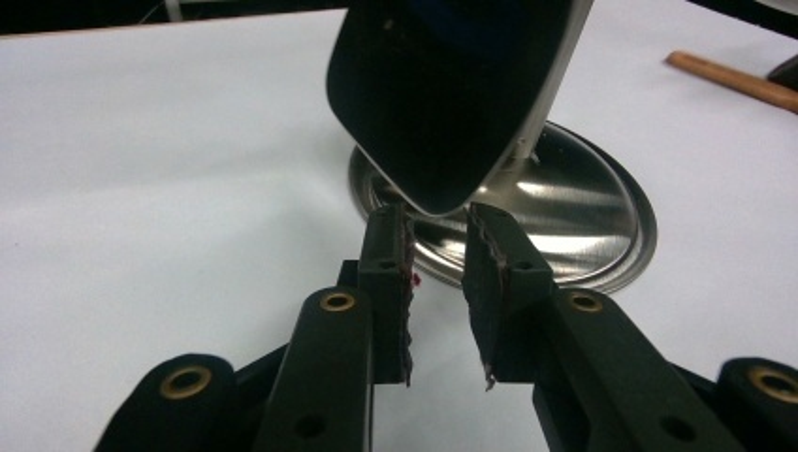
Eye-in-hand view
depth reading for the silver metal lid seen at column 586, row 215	7.4in
